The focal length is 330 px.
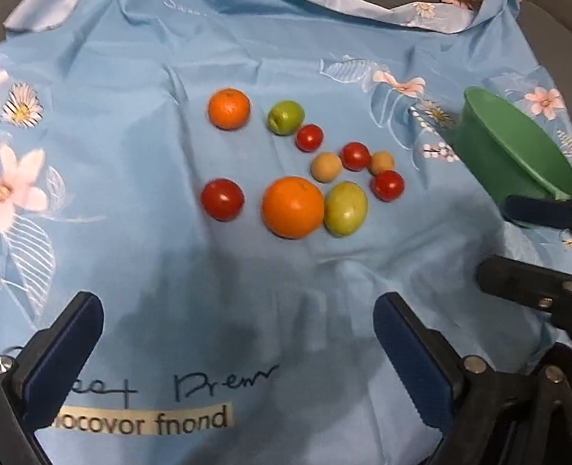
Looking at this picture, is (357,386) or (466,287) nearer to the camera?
(357,386)

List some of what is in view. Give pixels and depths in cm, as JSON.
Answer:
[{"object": "flowered blue cloth", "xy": [146, 184], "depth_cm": 22.8}]

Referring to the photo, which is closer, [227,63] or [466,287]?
[466,287]

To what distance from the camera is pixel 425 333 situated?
0.291 feet

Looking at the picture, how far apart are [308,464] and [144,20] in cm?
54.8

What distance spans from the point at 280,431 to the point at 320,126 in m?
0.289

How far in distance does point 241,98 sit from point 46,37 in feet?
1.123

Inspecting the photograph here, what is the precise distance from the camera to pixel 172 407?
15.1 centimetres

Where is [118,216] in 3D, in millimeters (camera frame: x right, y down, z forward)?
(-120, -10, 212)

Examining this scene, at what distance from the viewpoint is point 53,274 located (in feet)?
0.565

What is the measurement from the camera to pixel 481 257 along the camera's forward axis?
0.261m

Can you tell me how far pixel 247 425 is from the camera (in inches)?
5.82

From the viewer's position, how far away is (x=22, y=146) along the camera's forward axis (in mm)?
211

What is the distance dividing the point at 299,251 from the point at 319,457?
14.1 centimetres

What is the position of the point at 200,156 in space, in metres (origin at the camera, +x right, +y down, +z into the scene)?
(-0.073, -0.066, 0.268)

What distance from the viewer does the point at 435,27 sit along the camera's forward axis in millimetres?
598

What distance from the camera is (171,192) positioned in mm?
214

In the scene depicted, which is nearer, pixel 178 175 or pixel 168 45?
pixel 178 175
